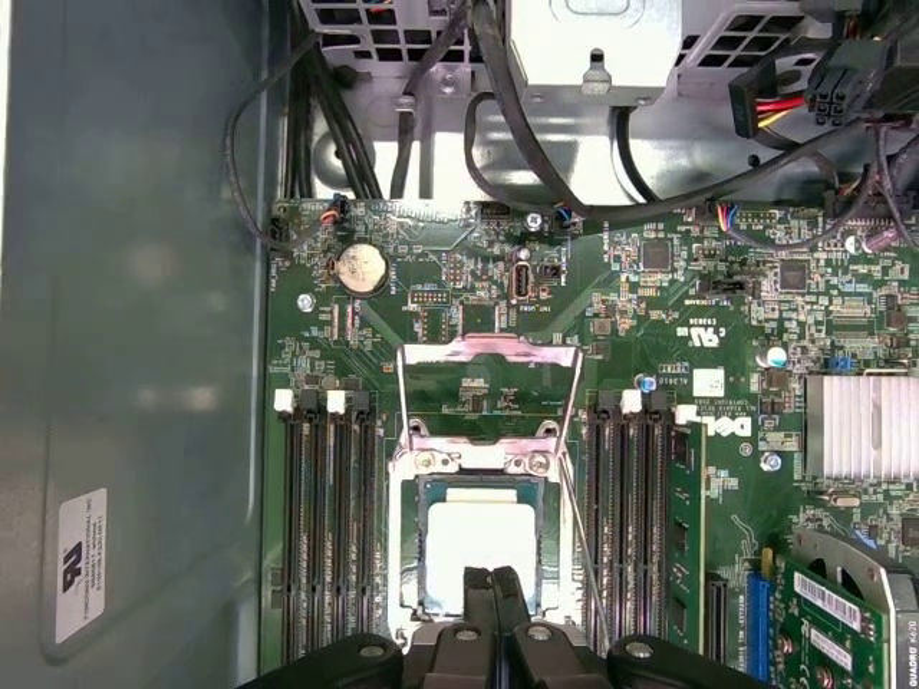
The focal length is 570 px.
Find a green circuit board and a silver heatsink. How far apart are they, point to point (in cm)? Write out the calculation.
Green circuit board: pixel (668, 302), depth ≈ 23.7 cm
Silver heatsink: pixel (863, 419), depth ≈ 22.6 cm
Offset in the image plane ≈ 8.9 cm
Depth offset = 23.7 − 22.6 = 1.1 cm
Straight-line distance = √(offset in the image plane² + depth offset²) = √(8.9² + 1.1²) = 9.0 cm
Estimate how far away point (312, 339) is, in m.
0.237
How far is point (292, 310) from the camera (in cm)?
23.8
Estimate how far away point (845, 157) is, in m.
0.237
